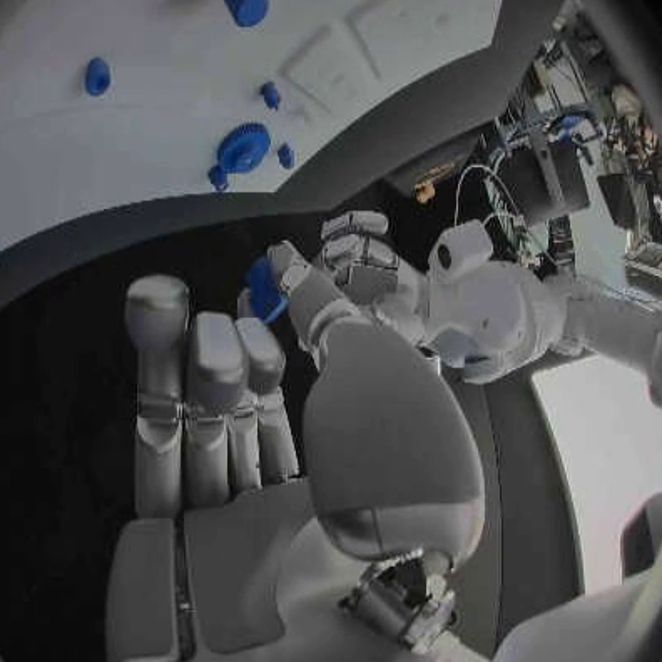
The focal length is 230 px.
Estimate depth: point (356, 111). (in centimeters) Leave out the unit.
Answer:
24.7
How far is point (285, 134) from where the picture was taken (centimeters)? Leave out the unit.
Answer:
22.8
What's the depth to point (243, 253) (centimeters)? Leave out the unit.
Answer:
78.1
Does point (477, 403) lie beyond 400 centimeters of the camera?
Answer:
no
Please report the distance between the lens and point (173, 157). (in centimeters) Leave out the unit.
Answer:
15.1
Depth-wise, which is further back, point (341, 168) or point (305, 119)?
Answer:
point (341, 168)
Based on this photo, what's the distance between point (305, 119) and point (173, 157) (centimeters)? Leave out the unit.
Answer:
15.0
Calculate the distance from point (285, 134) to point (477, 403). (in centimeters) Leave out the unit.
Answer:
230.9
